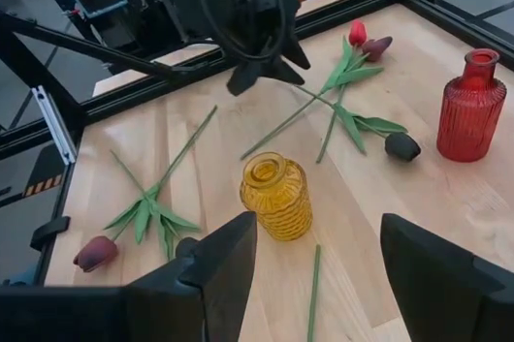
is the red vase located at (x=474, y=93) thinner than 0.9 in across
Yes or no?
no
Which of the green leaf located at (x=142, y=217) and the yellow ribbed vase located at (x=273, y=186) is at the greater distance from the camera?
green leaf
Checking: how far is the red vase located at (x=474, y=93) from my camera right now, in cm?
31.8
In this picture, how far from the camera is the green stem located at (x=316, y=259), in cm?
34.5
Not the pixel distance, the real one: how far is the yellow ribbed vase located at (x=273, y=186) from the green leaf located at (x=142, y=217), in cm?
23.3
